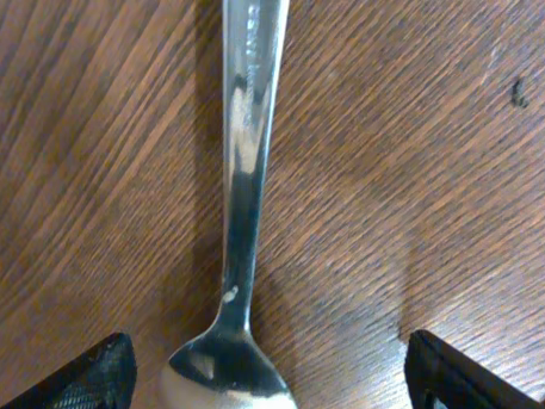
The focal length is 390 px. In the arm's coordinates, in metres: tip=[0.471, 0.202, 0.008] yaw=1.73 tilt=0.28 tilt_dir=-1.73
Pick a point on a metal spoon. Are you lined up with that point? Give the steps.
Metal spoon: pixel (225, 391)
Where the gripper would land: (268, 352)
Offset right in the image ~ -0.009 m
Offset up in the image ~ -0.010 m
Image right, in the arm's axes = (cos(yaw), sin(yaw)) = (cos(1.73), sin(1.73)) = (-0.159, 0.987)
Image up, in the arm's axes = (-sin(yaw), cos(yaw)) = (-0.987, -0.159)
Move = offset right * image right + offset up * image up = -0.009 * (-0.159, 0.987) + (-0.010) * (-0.987, -0.159) = (0.011, -0.007) m
New position = tip + move = (0.471, 0.202) + (0.011, -0.007) = (0.482, 0.195) m
Distance to move = sqrt(0.011**2 + (-0.007)**2) = 0.013 m
Lined up (within 0.02 m)? 0.013 < 0.02, so yes
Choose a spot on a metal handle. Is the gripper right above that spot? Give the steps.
Metal handle: pixel (254, 17)
Where the gripper would land: (268, 352)
Offset right in the image ~ -0.006 m
Offset up in the image ~ 0.075 m
Image right, in the arm's axes = (cos(yaw), sin(yaw)) = (cos(1.73), sin(1.73)) = (-0.159, 0.987)
Image up, in the arm's axes = (-sin(yaw), cos(yaw)) = (-0.987, -0.159)
Move = offset right * image right + offset up * image up = -0.006 * (-0.159, 0.987) + 0.075 * (-0.987, -0.159) = (-0.073, -0.018) m
New position = tip + move = (0.471, 0.202) + (-0.073, -0.018) = (0.398, 0.184) m
Distance to move = sqrt((-0.073)**2 + (-0.018)**2) = 0.075 m
Lined up (within 0.02 m)? 0.075 >= 0.02, so no
